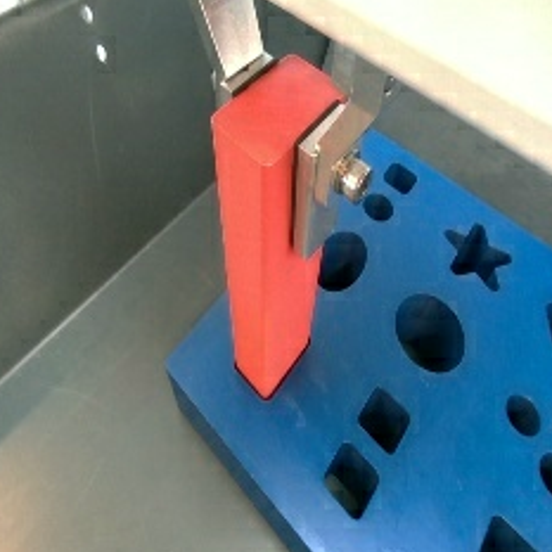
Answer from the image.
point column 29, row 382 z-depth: 26.0 cm.
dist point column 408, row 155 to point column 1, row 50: 29.1 cm.
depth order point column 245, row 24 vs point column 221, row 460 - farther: Point column 221, row 460.
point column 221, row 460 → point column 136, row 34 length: 23.4 cm.
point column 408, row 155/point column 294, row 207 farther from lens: Point column 408, row 155.
